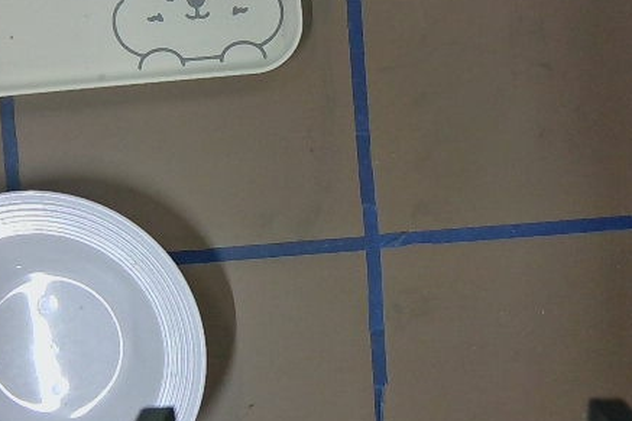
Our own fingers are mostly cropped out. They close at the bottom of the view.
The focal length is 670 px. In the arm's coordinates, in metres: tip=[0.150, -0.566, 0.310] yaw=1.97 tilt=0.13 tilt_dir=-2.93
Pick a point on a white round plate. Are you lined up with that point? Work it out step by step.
White round plate: pixel (35, 355)
Going straight down, the gripper lands at: (337, 264)
Error right in the image ≈ -0.212 m
Error up in the image ≈ -0.057 m
Image right, in the arm's axes = (cos(yaw), sin(yaw)) = (cos(1.97), sin(1.97)) = (-0.389, 0.921)
Image up, in the arm's axes = (-sin(yaw), cos(yaw)) = (-0.921, -0.389)
Move = error right × image right + error up × image up = -0.212 × (-0.389, 0.921) + (-0.057) × (-0.921, -0.389) = (0.135, -0.173) m
New position = tip + move = (0.150, -0.566) + (0.135, -0.173) = (0.285, -0.739) m
Length of the move = √(0.135² + (-0.173)²) = 0.219 m
Lined up (within 0.02 m)? 0.219 ≥ 0.02, so no
